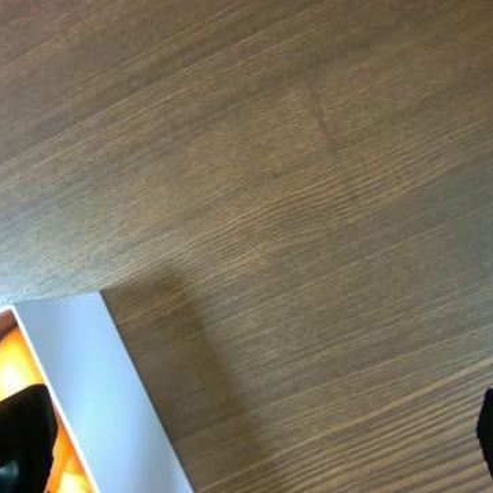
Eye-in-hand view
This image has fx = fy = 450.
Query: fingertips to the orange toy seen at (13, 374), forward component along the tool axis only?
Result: I'd say 5.0 inches.
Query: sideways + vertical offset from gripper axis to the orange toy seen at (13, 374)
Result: The gripper should go 6.0 inches to the left and 4.0 inches down.
